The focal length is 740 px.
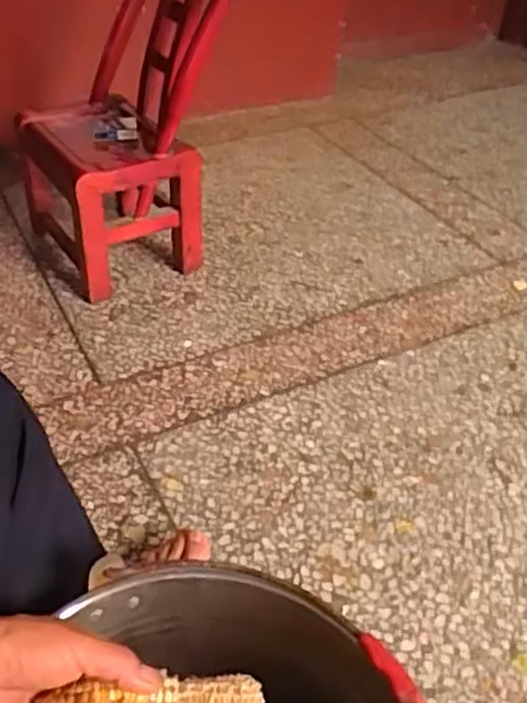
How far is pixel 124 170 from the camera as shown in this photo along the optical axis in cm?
121.0

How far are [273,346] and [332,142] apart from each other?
79.4cm

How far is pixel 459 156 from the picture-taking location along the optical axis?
1.864 meters

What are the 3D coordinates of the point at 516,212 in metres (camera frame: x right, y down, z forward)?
(0.550, -0.305, 1.642)

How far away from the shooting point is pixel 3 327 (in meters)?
1.298

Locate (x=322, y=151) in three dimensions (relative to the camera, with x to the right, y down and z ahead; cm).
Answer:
(14.7, -50.2, 185.7)

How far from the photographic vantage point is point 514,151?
6.305 feet

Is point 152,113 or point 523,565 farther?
point 152,113

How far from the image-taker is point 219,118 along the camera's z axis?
1810 mm

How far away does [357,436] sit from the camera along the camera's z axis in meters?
1.132

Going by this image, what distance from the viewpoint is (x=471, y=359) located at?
1283mm

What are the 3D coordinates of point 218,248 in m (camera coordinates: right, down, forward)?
(-0.092, -0.209, 1.499)

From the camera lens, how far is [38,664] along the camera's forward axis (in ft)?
1.442

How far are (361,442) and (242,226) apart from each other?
25.30 inches

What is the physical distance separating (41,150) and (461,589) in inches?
41.31

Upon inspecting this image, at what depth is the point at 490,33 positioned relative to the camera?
2.037m

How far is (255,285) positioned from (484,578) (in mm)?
690

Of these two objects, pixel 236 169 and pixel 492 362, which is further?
pixel 236 169

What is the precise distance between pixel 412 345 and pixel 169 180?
0.517 meters

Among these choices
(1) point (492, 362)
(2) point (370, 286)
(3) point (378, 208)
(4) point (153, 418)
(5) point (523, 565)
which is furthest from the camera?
(3) point (378, 208)

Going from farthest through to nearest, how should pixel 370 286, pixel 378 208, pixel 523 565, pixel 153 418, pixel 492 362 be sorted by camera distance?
pixel 378 208 > pixel 370 286 > pixel 492 362 > pixel 153 418 > pixel 523 565

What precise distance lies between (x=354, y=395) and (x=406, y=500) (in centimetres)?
22.0

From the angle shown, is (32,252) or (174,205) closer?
(174,205)
